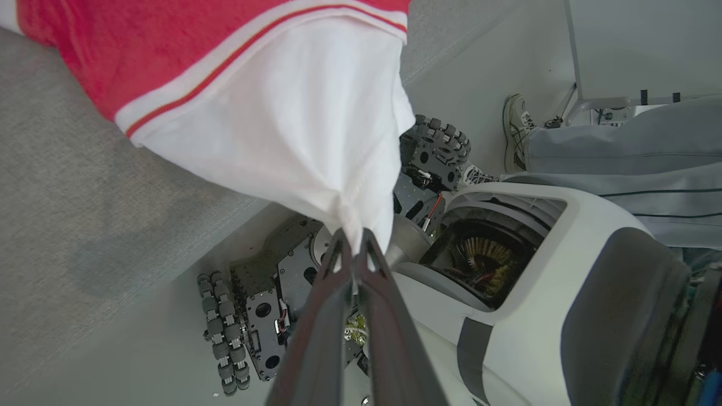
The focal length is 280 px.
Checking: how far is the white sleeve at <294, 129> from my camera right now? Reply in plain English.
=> The depth of the white sleeve at <294, 129> is 12.0 cm.
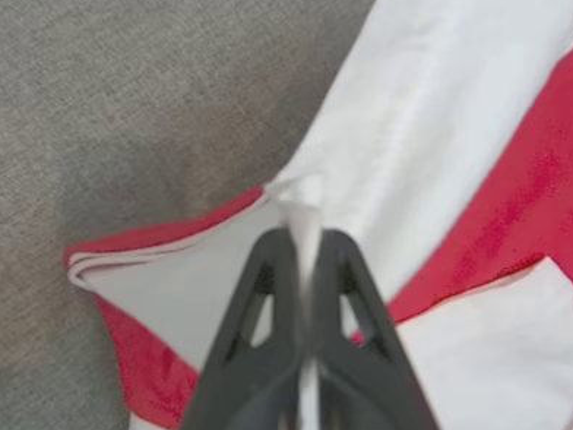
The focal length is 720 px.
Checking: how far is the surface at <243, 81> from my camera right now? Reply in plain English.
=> The depth of the surface at <243, 81> is 22.9 cm.
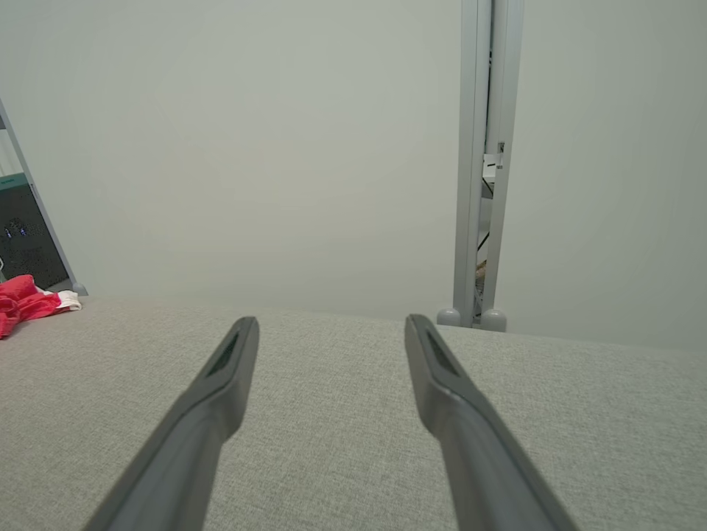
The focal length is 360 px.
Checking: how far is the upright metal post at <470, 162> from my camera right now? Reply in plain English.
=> The depth of the upright metal post at <470, 162> is 53.8 cm.
